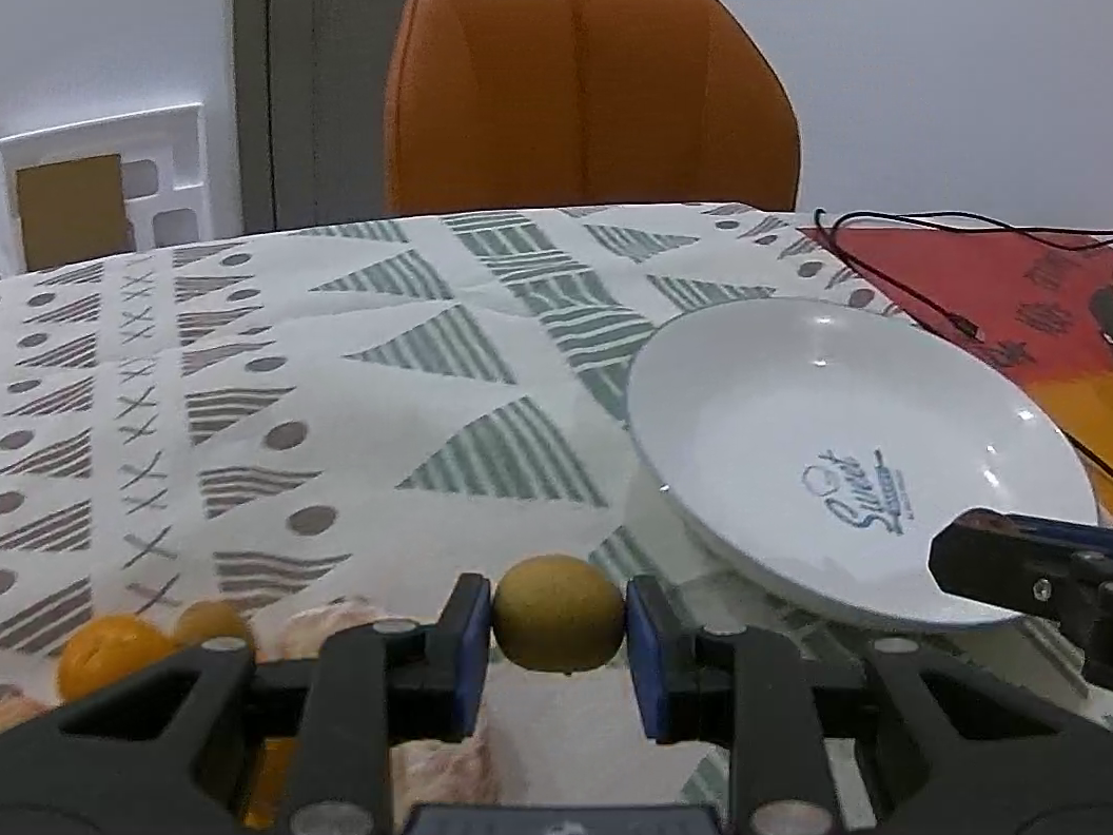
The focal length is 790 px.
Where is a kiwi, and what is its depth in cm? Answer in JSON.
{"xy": [559, 614], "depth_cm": 13.4}
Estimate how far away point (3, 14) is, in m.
1.127
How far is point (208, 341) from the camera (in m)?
0.368
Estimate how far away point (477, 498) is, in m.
0.297
